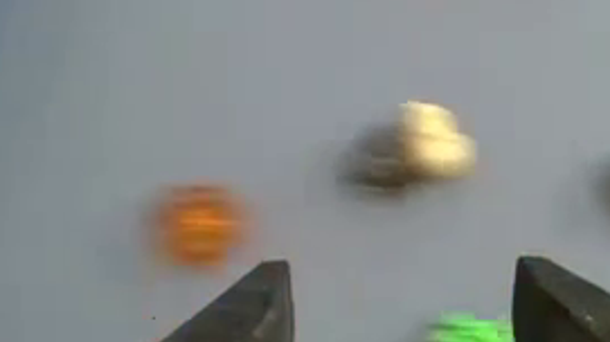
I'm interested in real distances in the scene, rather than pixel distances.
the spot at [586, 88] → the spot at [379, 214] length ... 3.7 in
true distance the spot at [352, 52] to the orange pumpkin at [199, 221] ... 3.1 in
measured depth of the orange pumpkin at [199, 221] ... 8.1 in
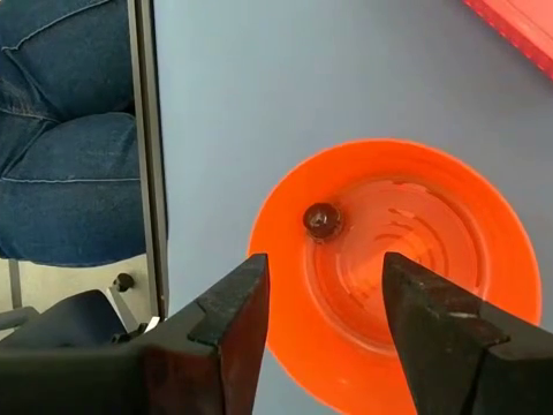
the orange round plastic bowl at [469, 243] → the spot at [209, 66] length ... 7.0 in
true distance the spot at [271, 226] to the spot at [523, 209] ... 4.5 in
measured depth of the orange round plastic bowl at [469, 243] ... 6.6 in
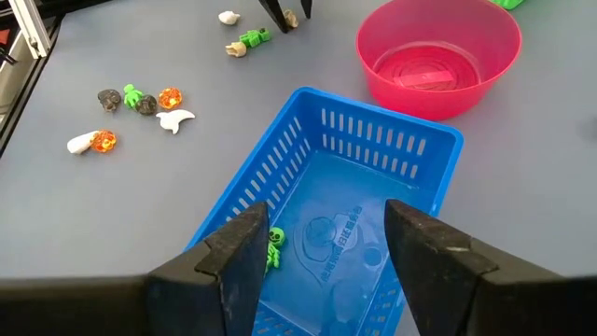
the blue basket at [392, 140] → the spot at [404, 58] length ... 4.9 in
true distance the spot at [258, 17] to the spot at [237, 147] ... 7.7 in
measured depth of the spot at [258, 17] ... 14.7 in
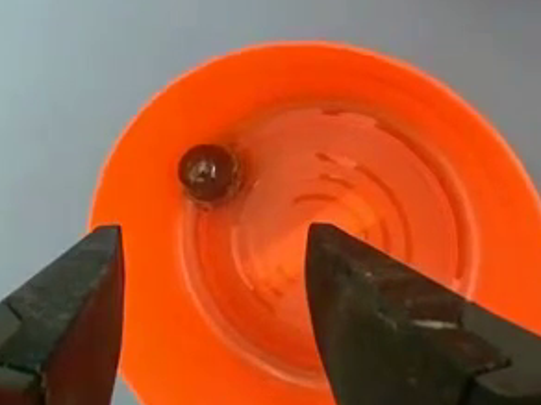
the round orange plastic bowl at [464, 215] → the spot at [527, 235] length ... 1.4 in
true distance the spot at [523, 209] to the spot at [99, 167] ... 5.4 in
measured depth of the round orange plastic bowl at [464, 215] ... 7.1 in
